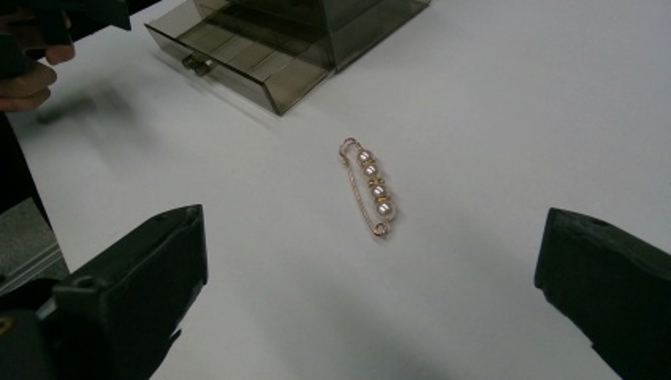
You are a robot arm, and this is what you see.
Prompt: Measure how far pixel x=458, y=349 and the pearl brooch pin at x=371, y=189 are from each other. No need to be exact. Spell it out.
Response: Ten centimetres.

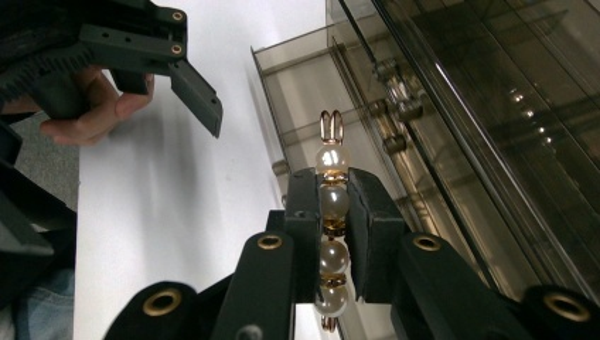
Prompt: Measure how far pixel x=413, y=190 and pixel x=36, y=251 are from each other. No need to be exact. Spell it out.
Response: Nineteen centimetres.

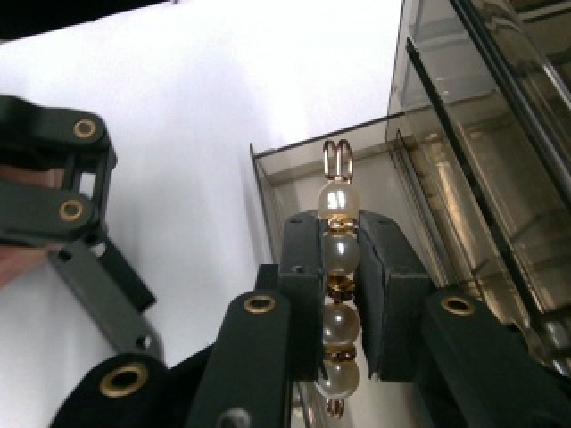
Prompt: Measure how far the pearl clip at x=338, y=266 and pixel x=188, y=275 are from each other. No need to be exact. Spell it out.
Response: Twelve centimetres.

